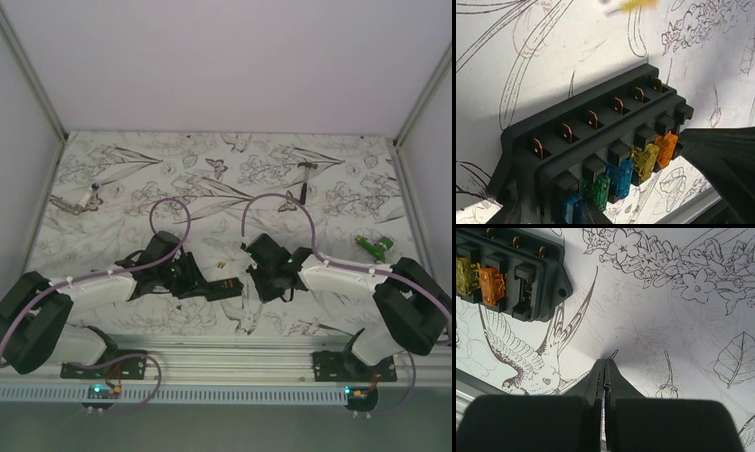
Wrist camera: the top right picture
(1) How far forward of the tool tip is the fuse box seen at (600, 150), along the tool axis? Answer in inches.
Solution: 0.6in
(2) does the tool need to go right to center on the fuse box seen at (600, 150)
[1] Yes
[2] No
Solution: [1] Yes
